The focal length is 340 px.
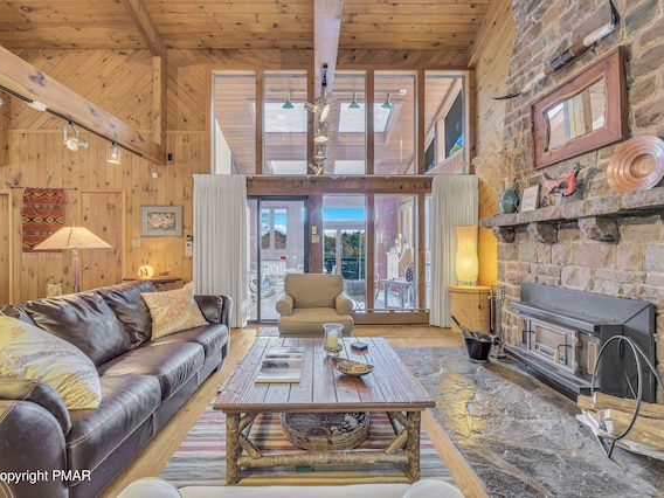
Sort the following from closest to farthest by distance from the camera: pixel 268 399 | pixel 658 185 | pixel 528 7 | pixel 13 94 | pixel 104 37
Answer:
pixel 268 399, pixel 658 185, pixel 13 94, pixel 528 7, pixel 104 37

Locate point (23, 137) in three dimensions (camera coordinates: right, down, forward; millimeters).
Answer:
(-4663, -1687, 4919)

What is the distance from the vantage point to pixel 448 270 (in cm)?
510

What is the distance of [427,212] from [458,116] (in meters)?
1.61

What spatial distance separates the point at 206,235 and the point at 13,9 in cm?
408

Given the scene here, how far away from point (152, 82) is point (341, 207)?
349 centimetres

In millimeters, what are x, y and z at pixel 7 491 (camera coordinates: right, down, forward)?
(-1050, 785, 1048)

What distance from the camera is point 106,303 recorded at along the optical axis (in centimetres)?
259

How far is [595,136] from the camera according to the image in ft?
8.66

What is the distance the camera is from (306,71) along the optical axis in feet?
17.0

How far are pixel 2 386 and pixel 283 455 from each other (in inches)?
48.1

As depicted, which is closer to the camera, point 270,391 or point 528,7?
point 270,391

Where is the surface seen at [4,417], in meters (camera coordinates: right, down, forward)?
(-1.11, 0.57, 1.09)

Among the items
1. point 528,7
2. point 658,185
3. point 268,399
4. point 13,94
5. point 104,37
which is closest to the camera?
point 268,399

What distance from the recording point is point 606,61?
8.24 ft

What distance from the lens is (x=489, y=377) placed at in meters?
3.18

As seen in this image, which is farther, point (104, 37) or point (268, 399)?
point (104, 37)

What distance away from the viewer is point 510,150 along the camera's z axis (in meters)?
3.84

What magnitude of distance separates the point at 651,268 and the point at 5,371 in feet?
11.8

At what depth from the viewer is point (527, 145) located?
3526mm

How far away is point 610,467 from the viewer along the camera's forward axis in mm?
1887

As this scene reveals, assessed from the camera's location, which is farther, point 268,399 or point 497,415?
point 497,415

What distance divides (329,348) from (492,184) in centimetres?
315
